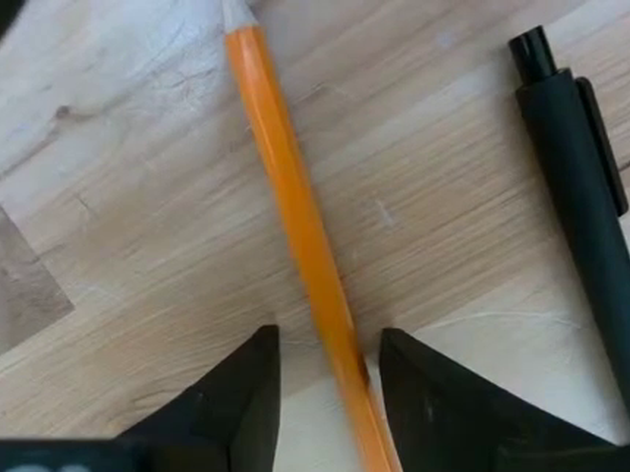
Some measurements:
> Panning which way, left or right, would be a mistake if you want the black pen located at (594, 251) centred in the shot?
left
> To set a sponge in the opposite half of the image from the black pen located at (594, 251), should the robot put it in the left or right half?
left
